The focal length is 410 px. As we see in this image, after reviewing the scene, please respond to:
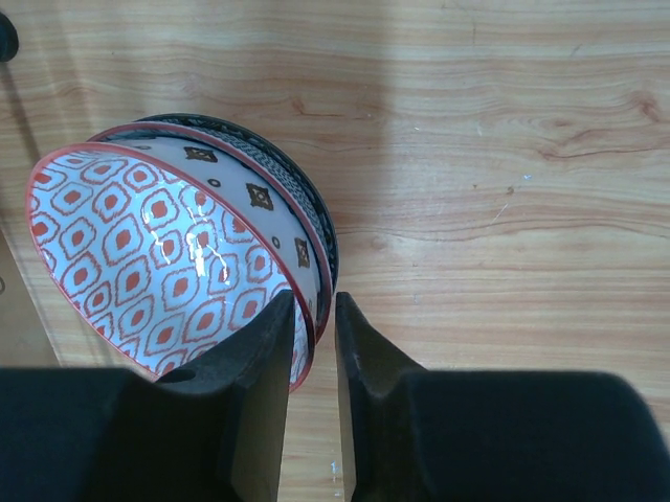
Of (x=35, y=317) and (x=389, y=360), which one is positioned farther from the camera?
(x=35, y=317)

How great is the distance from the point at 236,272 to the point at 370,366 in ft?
0.374

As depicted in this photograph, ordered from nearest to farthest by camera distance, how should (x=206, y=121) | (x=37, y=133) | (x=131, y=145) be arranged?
(x=131, y=145), (x=206, y=121), (x=37, y=133)

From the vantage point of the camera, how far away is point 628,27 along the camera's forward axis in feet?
0.565

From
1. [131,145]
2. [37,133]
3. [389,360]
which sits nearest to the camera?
[389,360]

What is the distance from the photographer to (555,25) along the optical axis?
0.571ft

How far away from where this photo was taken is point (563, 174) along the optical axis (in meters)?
0.201

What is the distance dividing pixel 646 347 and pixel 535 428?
0.902 ft

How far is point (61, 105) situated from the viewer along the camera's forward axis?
0.689 feet

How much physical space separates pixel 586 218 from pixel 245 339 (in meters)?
0.193

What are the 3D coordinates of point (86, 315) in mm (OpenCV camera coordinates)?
(-104, 28, 171)

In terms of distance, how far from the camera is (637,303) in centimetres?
22.9

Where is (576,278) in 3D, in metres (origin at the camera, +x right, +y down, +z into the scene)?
(0.136, 0.017, 0.226)

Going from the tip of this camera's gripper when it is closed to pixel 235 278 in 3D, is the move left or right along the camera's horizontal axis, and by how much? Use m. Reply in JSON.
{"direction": "left", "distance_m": 0.037}

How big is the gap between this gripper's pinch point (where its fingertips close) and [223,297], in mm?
54

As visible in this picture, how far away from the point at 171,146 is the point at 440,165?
0.133 m

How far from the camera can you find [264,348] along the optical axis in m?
0.094

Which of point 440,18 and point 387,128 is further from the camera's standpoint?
point 387,128

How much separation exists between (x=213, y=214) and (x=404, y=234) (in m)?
0.103

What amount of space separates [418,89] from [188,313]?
14.8 cm

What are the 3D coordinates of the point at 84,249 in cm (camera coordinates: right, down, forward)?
(-10.0, 0.0, 16.3)

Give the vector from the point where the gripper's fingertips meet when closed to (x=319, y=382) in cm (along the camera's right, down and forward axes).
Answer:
(-0.2, 7.2, 12.8)

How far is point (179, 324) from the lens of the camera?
0.182 metres

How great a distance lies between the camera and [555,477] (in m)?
0.029

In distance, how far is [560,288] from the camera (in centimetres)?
22.9

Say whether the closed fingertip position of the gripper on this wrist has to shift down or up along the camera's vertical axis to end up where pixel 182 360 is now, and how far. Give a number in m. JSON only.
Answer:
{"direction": "down", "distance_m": 0.031}

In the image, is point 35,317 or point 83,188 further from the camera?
point 35,317
